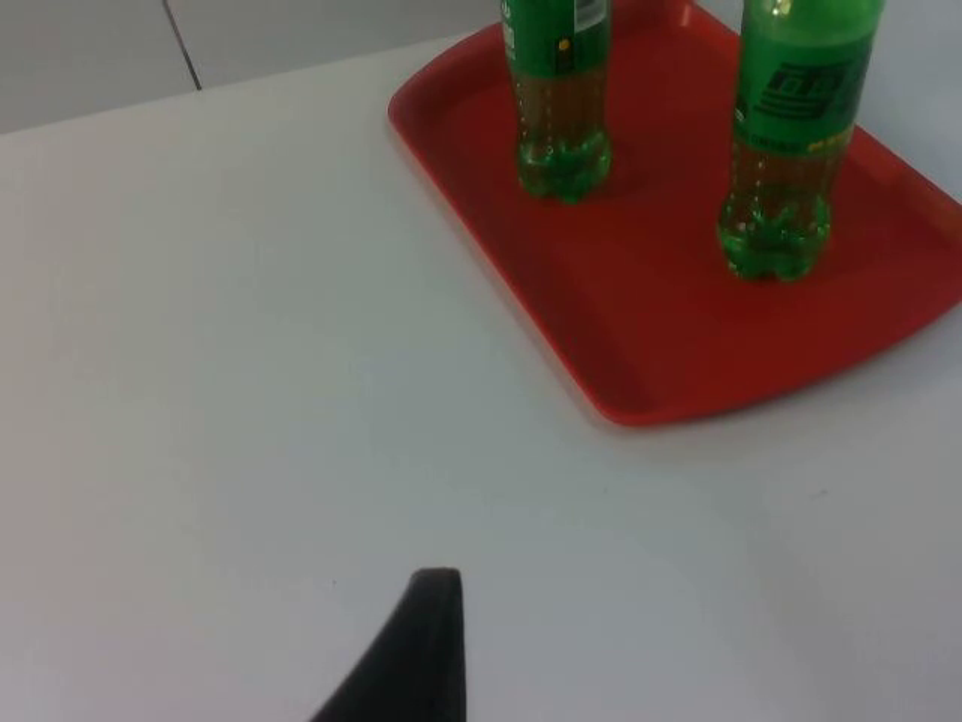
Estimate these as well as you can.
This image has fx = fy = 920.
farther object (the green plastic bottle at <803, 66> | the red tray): The red tray.
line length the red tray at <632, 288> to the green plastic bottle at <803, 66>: 6.2 in.
